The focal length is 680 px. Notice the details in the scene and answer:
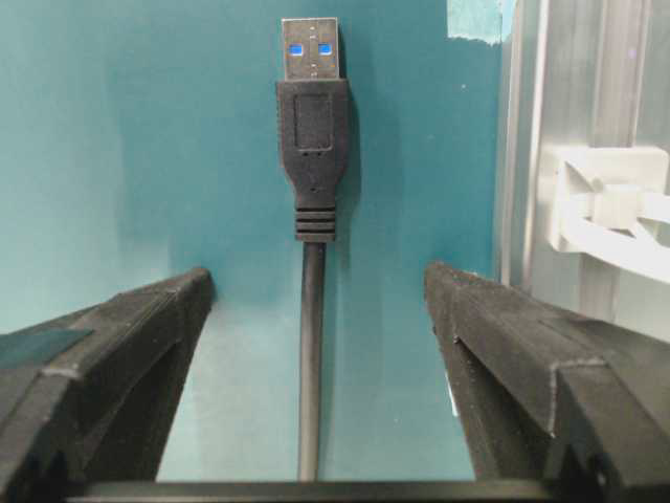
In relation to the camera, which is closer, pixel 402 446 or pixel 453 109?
pixel 453 109

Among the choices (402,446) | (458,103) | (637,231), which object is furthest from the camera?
(402,446)

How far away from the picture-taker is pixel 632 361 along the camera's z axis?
0.289 ft

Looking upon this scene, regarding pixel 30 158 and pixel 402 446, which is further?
pixel 402 446

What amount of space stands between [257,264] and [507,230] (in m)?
0.060

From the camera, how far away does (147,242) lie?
0.164 meters

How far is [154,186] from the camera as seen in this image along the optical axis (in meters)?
0.159

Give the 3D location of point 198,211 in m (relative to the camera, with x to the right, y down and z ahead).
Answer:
(-0.031, -0.012, 0.161)

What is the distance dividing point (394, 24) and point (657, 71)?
53mm

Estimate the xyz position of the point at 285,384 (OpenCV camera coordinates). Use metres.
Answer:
(-0.012, 0.032, 0.179)

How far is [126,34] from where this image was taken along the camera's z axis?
14.6cm

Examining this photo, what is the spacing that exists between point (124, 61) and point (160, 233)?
4.0cm

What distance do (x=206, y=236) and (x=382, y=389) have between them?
2.39 inches

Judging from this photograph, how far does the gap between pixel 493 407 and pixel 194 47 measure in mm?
97

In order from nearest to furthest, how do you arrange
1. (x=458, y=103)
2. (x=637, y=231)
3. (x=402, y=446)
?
(x=637, y=231) < (x=458, y=103) < (x=402, y=446)

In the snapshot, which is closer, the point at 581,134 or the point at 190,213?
the point at 581,134

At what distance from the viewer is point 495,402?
126mm

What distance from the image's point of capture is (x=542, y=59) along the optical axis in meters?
0.130

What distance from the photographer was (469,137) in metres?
0.154

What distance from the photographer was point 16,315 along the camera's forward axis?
171 mm

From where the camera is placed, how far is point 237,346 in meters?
0.175

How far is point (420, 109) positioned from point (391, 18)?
0.067ft

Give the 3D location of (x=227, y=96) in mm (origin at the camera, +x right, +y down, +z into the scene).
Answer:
(-23, -36, 151)
